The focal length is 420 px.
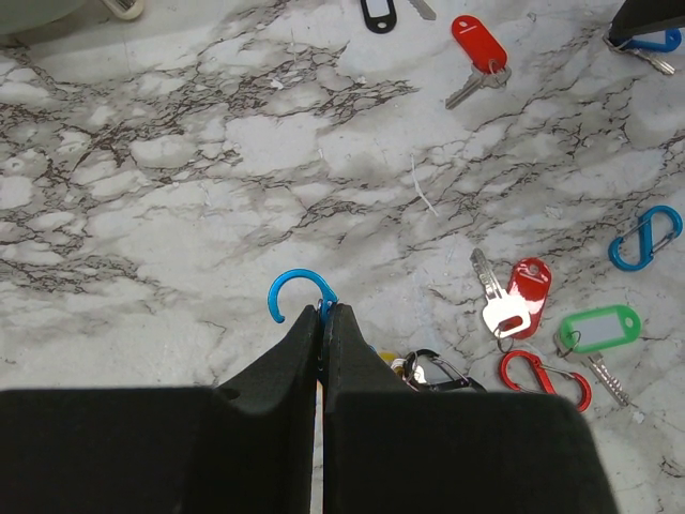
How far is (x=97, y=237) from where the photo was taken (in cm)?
24.3

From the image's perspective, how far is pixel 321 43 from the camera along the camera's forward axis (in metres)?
0.280

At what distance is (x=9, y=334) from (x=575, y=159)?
0.349 m

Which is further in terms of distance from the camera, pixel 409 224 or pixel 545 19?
pixel 545 19

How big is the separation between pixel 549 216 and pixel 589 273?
40 mm

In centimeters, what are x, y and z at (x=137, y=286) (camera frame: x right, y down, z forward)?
(-11.9, 1.3, 23.7)

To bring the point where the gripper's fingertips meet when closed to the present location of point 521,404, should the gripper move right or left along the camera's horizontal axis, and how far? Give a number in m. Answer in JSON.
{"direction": "right", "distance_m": 0.021}

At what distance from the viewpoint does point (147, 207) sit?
249 millimetres

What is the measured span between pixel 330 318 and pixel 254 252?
12.8 centimetres

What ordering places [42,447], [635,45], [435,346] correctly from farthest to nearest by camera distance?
[635,45] → [435,346] → [42,447]

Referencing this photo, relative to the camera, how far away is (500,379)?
9.06 inches

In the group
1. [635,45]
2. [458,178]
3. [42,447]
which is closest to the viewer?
[42,447]

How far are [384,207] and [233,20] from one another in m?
0.167

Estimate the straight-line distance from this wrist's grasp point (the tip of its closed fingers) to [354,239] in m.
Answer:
0.104

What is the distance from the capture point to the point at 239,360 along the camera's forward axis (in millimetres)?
229

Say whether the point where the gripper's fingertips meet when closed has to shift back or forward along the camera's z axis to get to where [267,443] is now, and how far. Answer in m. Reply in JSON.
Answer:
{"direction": "back", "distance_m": 0.102}

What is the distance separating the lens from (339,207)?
25.2 cm

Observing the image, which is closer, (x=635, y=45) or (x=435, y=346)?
(x=435, y=346)

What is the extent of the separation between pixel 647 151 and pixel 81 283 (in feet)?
1.166

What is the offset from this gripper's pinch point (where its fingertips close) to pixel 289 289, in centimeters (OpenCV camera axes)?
(-2.5, -0.3, 9.0)

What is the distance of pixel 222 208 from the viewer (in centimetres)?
25.0

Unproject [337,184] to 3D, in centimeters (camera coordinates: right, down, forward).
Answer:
(-0.5, -4.7, 25.6)

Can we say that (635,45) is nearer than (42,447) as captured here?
No

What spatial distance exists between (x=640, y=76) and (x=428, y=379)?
25.0 centimetres

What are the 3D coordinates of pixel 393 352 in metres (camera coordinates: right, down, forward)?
(0.026, 0.050, 0.232)

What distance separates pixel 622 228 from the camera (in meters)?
0.254

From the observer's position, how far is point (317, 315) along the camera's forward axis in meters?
0.132
